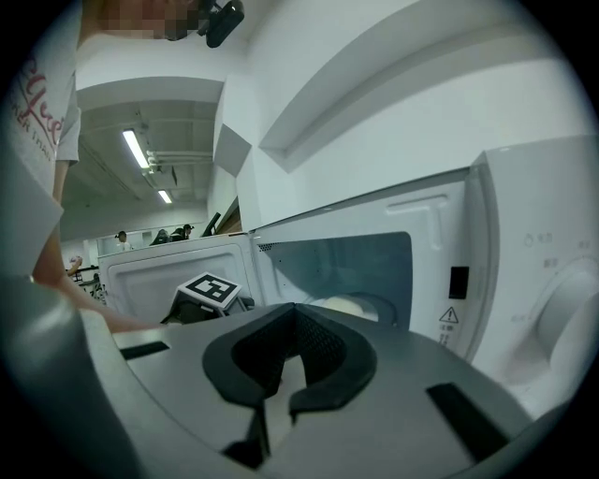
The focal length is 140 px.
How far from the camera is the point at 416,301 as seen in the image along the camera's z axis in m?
0.082

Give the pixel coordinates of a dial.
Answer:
(571, 309)

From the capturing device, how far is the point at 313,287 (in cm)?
40.7

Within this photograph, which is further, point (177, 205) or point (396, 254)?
point (177, 205)

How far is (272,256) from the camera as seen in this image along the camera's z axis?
0.331 m

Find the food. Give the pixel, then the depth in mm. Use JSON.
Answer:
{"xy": [348, 307], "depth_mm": 233}

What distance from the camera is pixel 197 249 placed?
24.7 centimetres

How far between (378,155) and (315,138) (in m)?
0.312

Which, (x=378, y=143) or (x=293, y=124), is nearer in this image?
(x=378, y=143)

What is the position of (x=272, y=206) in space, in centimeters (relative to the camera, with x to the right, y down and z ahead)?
(-12.5, -14.9, 69.2)

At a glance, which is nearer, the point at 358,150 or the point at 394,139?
the point at 394,139

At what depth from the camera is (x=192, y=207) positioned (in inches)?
176.94

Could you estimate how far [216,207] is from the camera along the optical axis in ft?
8.242

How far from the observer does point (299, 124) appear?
0.555m

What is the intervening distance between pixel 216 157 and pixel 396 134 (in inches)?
40.75

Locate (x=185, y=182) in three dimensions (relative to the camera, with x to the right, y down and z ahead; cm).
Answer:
(-351.3, -167.2, 360.4)

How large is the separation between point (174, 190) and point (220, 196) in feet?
11.380

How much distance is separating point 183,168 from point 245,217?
12.321ft

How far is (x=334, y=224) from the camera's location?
0.132m
